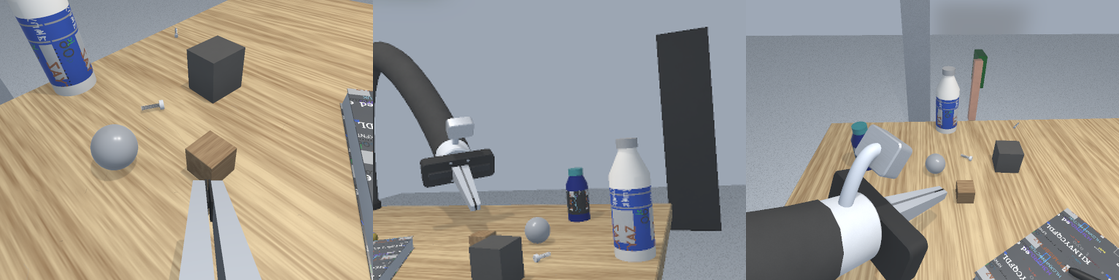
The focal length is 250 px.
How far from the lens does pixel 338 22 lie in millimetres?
440

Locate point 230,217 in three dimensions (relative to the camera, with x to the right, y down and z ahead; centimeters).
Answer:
(2.0, 3.5, 11.4)

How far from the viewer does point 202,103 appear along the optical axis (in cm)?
30.9

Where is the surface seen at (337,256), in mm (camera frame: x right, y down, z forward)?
(107, 83, 180)

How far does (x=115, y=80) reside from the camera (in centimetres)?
35.5

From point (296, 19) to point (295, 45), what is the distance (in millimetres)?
102

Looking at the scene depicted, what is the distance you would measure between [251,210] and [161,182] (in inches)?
3.23

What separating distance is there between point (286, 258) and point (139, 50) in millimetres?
358

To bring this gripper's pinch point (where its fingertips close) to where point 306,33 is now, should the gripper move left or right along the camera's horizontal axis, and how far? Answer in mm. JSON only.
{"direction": "right", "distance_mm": 184}

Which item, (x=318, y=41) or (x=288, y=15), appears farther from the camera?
(x=288, y=15)

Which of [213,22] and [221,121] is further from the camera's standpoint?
[213,22]

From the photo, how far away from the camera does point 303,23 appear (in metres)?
0.45

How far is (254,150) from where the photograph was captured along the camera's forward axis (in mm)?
253

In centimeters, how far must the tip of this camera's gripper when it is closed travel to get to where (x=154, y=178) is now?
9.3

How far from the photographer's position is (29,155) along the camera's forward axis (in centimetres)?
26.7

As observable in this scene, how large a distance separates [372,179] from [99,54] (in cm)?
207.7

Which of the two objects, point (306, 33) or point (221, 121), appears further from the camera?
point (306, 33)

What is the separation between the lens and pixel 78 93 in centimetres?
33.7

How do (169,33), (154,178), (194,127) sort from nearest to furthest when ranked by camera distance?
(154,178), (194,127), (169,33)

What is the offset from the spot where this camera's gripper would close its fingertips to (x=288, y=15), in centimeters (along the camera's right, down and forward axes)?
(17.6, -26.0, 31.7)

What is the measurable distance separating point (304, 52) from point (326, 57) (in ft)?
0.10

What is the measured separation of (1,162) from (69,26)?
0.541 ft

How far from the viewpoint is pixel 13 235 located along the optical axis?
206 millimetres

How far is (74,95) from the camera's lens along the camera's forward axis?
1.103 feet

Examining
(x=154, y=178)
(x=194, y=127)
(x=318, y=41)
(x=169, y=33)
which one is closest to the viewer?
(x=154, y=178)

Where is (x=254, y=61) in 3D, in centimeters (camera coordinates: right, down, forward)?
(9.8, -11.5, 36.9)
